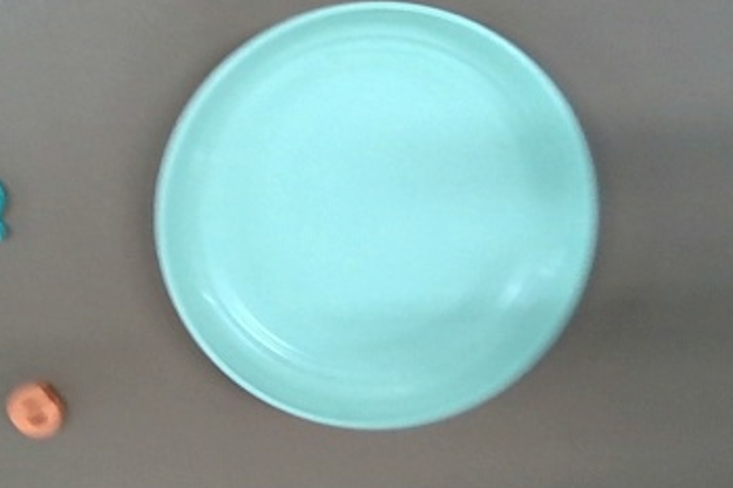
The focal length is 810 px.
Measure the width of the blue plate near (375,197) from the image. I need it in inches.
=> 7.8 inches.
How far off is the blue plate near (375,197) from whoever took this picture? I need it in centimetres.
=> 38.5 centimetres.
